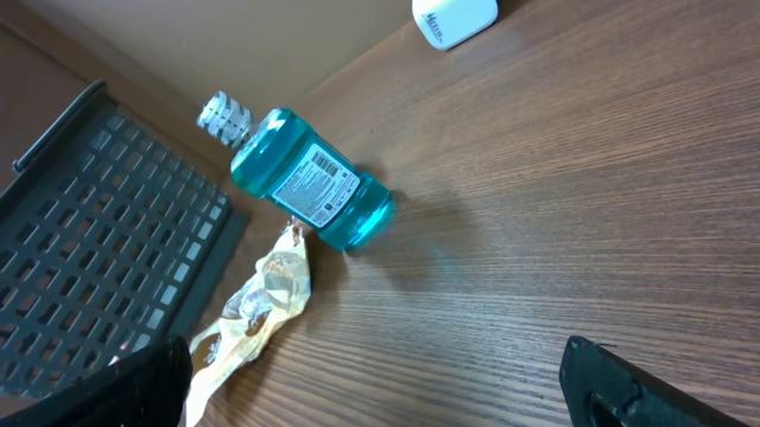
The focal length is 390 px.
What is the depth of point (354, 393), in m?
0.27
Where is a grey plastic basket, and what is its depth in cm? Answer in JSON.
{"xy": [116, 221], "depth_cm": 51.4}
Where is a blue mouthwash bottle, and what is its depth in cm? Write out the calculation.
Position in the image: (291, 171)
Endpoints: (208, 102), (372, 235)
Size in pixels = sqrt((372 - 208)^2 + (235 - 102)^2) = 211 px
Physical size: about 17.6 cm
Depth = focal length * physical size / size in pixels = 390 * 17.6 / 211 = 32.5 cm
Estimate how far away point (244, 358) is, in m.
0.36
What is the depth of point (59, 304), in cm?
46.2
